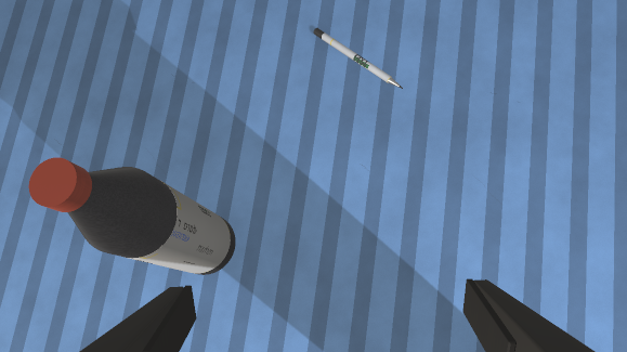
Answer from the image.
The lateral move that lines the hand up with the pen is 3 centimetres right.
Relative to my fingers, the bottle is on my left.
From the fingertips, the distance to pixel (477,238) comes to 29 centimetres.
